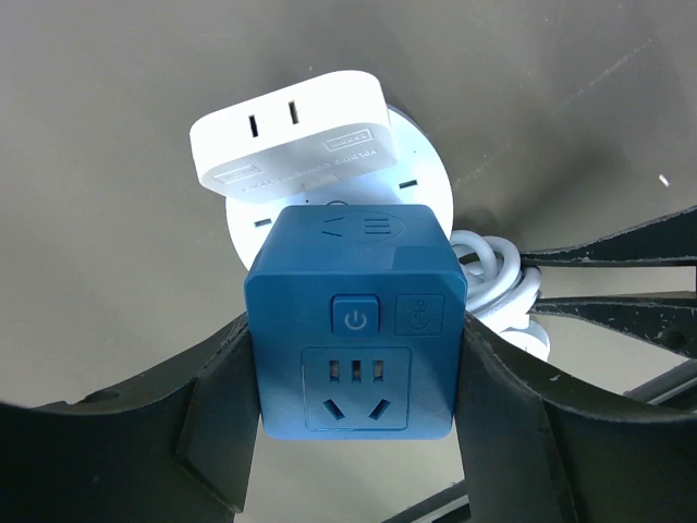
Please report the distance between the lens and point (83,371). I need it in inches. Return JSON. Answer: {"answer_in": 10.4}
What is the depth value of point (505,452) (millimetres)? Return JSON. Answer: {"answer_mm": 86}
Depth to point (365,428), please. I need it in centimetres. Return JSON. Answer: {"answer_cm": 12.8}
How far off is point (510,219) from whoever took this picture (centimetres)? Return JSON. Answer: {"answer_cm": 22.1}
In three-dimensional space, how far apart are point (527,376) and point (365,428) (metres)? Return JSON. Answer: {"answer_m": 0.059}
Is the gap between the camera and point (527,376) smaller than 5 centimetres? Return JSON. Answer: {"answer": false}
